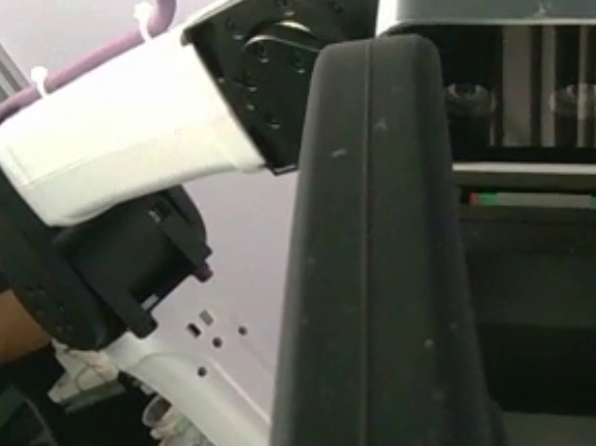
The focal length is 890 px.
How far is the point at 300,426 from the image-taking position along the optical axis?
0.064 m

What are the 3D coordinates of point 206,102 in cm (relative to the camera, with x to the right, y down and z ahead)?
(-3.1, -4.2, 32.5)

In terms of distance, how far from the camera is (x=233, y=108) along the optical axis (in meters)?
0.316

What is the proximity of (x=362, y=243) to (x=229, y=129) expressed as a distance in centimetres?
25.7

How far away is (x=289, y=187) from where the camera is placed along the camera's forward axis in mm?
775

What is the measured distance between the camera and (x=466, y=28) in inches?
5.14

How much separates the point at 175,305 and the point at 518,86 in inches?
14.24

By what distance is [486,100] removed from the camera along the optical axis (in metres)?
0.144

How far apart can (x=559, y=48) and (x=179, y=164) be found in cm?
25.4

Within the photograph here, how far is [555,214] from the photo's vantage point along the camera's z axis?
0.159 m

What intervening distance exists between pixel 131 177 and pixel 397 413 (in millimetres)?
346

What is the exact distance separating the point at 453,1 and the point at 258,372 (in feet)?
1.260

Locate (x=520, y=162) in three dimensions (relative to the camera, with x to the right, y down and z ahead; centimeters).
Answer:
(4.1, -1.1, 16.3)

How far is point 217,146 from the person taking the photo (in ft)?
1.115

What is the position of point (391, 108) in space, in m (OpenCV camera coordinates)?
(0.009, -0.011, 0.085)

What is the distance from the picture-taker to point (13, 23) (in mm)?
793

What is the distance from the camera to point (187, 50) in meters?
0.316
